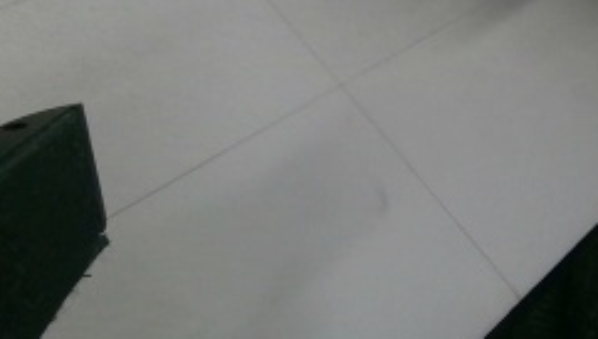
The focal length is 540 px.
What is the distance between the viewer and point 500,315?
189mm

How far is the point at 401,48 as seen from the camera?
9.25 inches

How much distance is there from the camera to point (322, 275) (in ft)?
0.60

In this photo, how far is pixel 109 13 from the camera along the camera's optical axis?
0.21 metres

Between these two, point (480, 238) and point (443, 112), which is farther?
point (443, 112)

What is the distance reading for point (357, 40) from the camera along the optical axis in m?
0.23

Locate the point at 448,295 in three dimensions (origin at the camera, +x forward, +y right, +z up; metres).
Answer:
(0.189, 0.054, -0.045)

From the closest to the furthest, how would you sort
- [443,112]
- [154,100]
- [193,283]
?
[193,283], [154,100], [443,112]

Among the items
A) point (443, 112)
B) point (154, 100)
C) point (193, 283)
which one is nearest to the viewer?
point (193, 283)

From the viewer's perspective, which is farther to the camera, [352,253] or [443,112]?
[443,112]

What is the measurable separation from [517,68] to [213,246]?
0.532 feet

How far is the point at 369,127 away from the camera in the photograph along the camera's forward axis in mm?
213

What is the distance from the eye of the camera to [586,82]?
0.25 metres

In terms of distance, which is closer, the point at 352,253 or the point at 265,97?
the point at 352,253

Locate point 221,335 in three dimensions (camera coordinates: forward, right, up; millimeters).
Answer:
(168, -24, -52)

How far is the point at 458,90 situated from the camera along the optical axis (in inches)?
9.10

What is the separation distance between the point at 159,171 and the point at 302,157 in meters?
0.05

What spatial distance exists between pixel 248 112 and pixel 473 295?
107mm

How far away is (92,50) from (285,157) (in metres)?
0.08

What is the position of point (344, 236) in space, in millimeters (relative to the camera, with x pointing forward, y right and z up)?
(191, 17, -24)

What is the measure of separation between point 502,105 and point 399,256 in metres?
0.09

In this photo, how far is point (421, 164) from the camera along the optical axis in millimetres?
211
